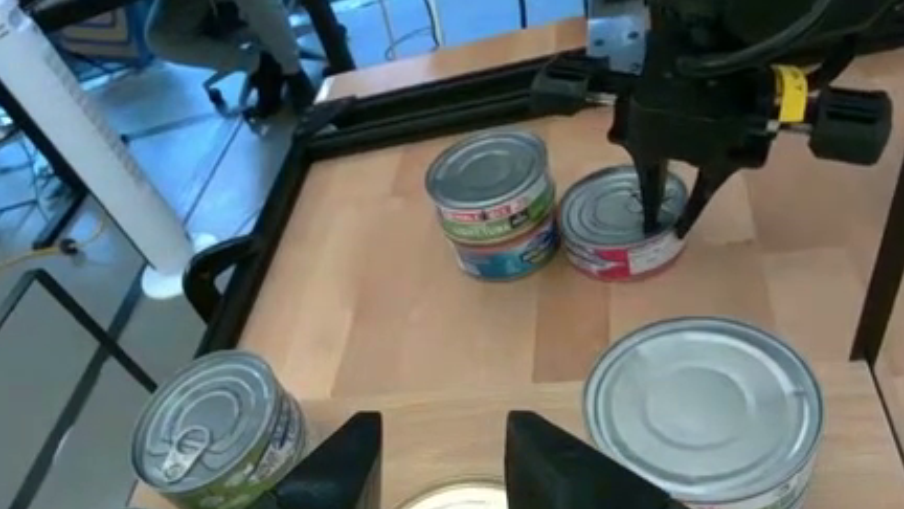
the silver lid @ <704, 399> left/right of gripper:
right
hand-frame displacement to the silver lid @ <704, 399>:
right 114 mm, then down 59 mm, then forward 141 mm
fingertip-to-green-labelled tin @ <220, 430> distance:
253 mm
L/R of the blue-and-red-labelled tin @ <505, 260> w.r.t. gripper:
right
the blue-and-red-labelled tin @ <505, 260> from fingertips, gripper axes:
right 74 mm, then down 62 mm, then forward 368 mm
